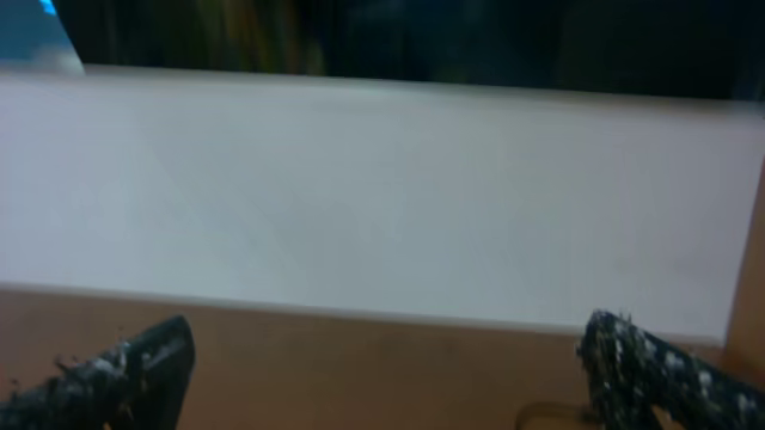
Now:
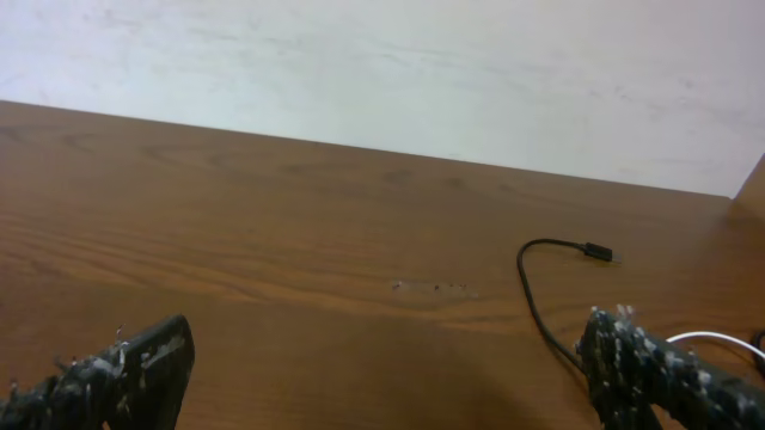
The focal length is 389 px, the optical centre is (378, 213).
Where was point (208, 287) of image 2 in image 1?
out of view
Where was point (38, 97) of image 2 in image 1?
[64, 289]
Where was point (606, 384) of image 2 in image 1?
on the gripper
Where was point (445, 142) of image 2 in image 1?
[435, 311]
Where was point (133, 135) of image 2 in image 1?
[145, 322]
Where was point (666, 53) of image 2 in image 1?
[614, 223]
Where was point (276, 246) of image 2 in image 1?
out of view
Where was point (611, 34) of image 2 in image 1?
[564, 212]
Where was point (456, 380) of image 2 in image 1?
out of view
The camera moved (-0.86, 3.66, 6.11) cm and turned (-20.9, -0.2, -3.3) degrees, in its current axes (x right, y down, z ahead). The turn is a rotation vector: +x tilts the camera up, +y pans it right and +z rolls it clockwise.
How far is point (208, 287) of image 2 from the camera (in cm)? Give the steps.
Match in image 1: out of view, so can't triangulate
Depth by eye ≈ 32.7 cm
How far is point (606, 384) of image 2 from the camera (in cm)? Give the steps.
Match in image 1: it moves with the camera, so can't triangulate
Depth by eye ≈ 8.0 cm
